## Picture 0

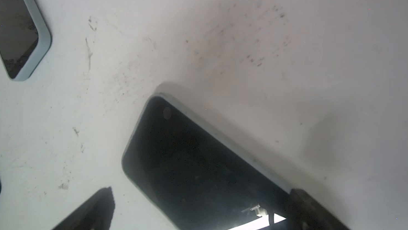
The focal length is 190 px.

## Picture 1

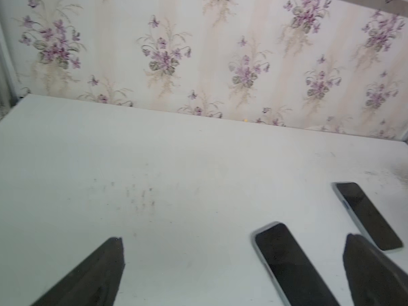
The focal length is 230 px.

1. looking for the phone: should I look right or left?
right
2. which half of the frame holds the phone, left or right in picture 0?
left
